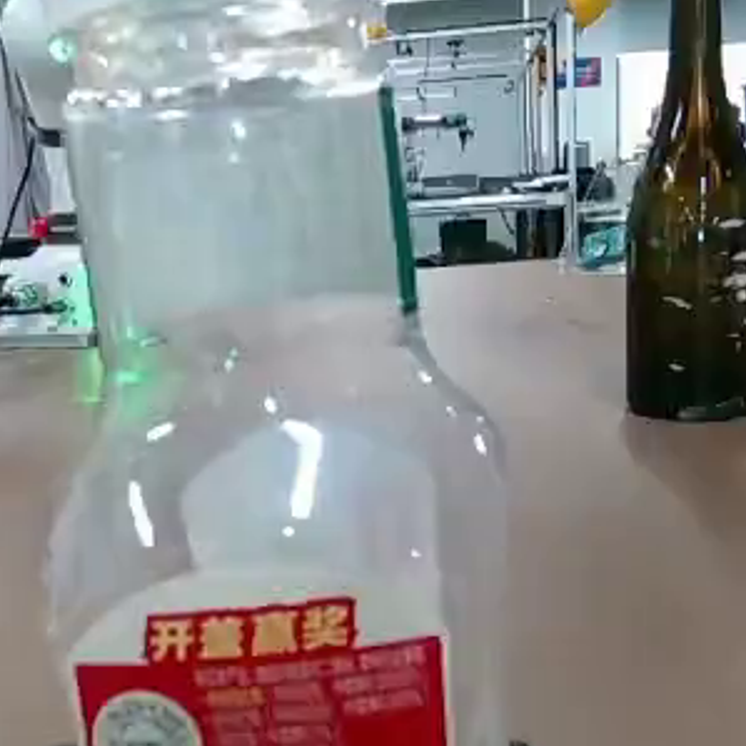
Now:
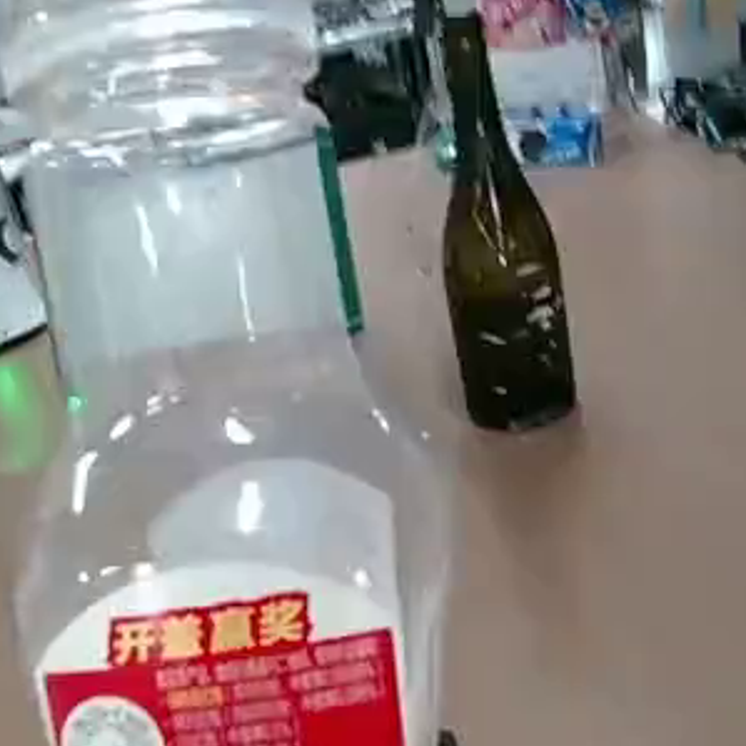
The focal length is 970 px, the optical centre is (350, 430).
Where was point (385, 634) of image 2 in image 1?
moved
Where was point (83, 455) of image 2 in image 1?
moved
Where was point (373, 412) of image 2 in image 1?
moved
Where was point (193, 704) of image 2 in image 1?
moved
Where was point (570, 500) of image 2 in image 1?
out of view
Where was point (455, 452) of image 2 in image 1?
[612, 429]
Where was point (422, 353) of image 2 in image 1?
[570, 365]
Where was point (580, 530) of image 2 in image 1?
out of view
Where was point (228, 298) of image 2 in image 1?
moved
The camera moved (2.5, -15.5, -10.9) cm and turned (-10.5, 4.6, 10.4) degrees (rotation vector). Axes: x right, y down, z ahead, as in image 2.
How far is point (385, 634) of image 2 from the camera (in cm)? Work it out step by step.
Same point in image 1: it moved, so can't triangulate
Depth by eye: about 10.8 cm
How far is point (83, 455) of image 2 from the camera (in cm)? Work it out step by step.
Same point in image 1: it moved, so can't triangulate
Depth by eye: about 11.8 cm
